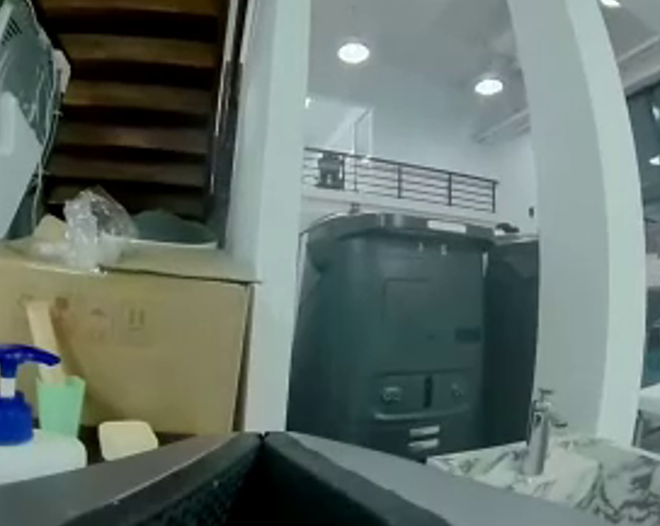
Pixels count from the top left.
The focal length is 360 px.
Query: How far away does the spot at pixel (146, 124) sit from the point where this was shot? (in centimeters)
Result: Around 201.2cm.
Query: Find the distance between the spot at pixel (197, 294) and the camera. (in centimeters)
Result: About 53.0cm from the camera.
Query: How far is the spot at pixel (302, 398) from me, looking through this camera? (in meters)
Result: It's 1.063m away.
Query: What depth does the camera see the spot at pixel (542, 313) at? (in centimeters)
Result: 103.9cm or so.
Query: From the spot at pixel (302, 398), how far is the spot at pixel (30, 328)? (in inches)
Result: They're about 30.9in apart.
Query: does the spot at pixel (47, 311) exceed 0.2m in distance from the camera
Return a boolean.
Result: True
